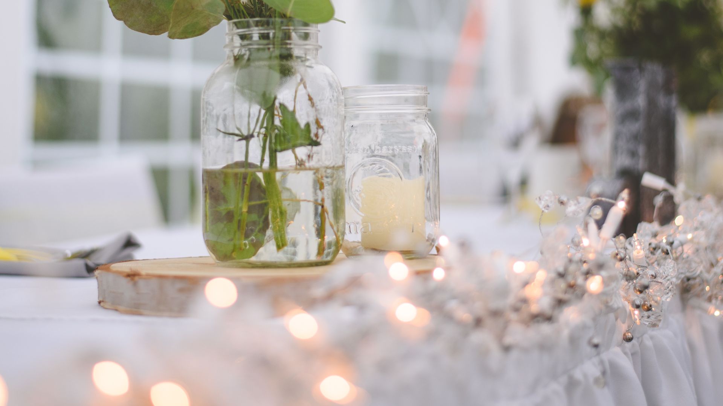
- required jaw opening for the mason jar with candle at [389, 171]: 0.068 meters
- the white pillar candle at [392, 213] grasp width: 0.053 meters
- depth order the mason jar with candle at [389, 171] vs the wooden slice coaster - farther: the mason jar with candle
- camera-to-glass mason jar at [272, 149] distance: 0.709 meters
